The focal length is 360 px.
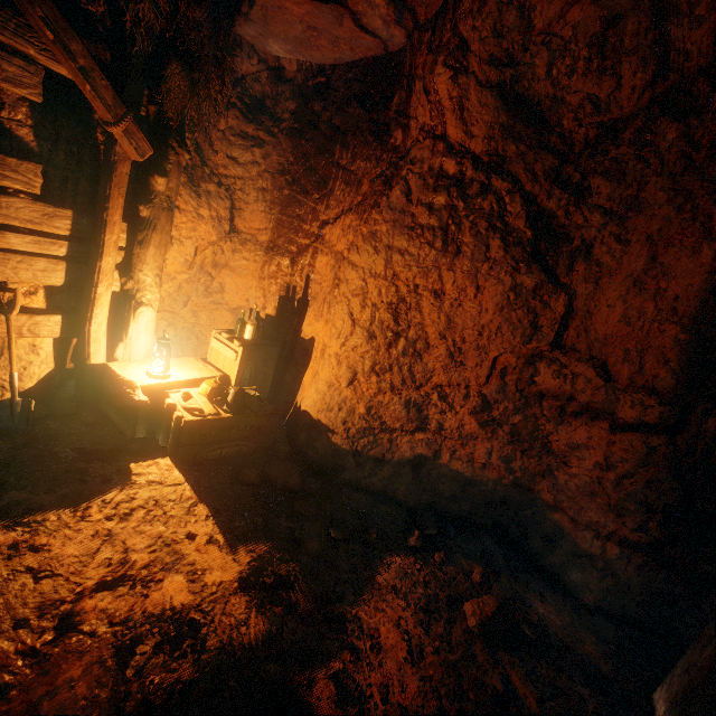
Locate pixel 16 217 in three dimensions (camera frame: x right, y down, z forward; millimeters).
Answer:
(-2909, -1195, 3047)

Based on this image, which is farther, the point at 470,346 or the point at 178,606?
the point at 470,346

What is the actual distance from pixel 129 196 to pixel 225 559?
12.3ft

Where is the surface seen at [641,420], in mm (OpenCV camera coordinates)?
(2299, 503, 2902)

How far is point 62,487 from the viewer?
2750 millimetres

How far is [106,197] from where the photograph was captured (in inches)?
131

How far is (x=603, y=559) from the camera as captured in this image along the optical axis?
335cm

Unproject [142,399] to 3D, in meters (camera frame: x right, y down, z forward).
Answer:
(-2.08, 0.40, 3.45)

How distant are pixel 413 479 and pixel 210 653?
254 centimetres

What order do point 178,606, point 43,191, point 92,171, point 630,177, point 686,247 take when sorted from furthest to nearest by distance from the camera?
point 92,171 > point 43,191 > point 630,177 > point 686,247 > point 178,606

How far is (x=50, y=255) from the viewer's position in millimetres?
3438

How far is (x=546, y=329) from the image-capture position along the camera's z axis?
328 centimetres

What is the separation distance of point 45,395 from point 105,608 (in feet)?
8.59

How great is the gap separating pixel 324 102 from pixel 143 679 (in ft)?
18.2

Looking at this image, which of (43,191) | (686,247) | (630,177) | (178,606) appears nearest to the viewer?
(178,606)

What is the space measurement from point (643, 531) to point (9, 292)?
5.99 metres

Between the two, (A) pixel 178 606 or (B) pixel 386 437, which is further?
(B) pixel 386 437

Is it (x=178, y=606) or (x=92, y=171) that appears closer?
(x=178, y=606)

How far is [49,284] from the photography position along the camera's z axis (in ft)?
11.2

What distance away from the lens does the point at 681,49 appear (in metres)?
2.30

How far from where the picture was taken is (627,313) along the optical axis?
2.89 metres

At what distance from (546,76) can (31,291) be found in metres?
4.96

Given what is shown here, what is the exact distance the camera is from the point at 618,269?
2.89 metres
